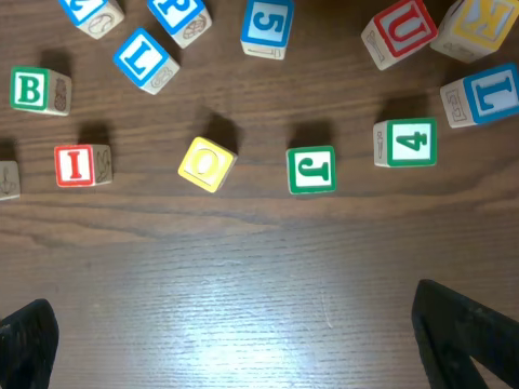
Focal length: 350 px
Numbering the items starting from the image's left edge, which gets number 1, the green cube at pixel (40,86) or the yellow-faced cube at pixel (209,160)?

The green cube

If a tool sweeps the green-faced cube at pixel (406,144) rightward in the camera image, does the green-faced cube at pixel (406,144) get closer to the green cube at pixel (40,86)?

No

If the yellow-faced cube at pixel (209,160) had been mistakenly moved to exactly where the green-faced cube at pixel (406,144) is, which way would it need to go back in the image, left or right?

Left

